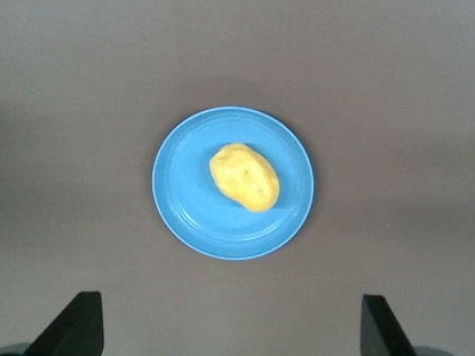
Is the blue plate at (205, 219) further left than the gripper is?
Yes.
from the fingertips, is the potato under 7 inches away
No.
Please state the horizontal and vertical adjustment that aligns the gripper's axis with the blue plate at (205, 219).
Left by 2.4 inches, down by 3.3 inches.
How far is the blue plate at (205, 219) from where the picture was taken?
About 22.5 inches.
